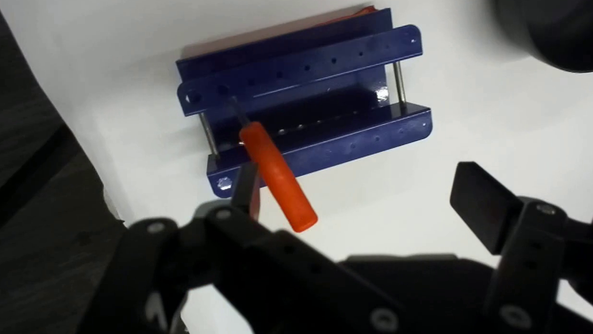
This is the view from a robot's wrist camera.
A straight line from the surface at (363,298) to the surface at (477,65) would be 37.5 centimetres long.
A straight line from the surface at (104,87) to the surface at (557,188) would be 52.9 centimetres long.
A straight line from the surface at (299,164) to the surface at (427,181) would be 19.0 centimetres long.
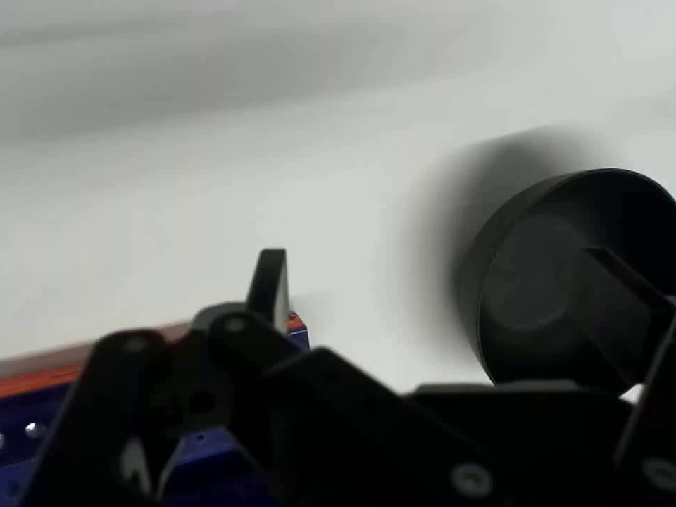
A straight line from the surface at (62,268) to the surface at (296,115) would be 16.2 centimetres long.
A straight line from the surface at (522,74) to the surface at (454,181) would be 8.7 centimetres long.
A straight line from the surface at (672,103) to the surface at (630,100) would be 3.9 centimetres long.
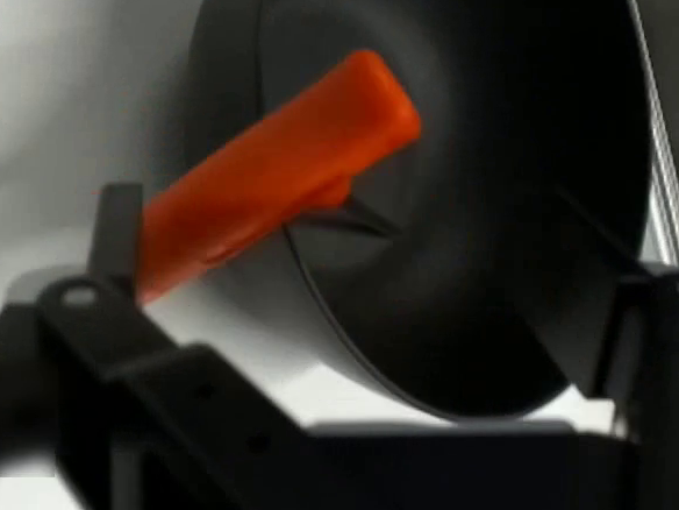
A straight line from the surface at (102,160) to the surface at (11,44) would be 4.0 centimetres long.
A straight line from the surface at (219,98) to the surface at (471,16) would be 13.4 centimetres long.
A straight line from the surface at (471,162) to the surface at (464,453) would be 23.7 centimetres long.
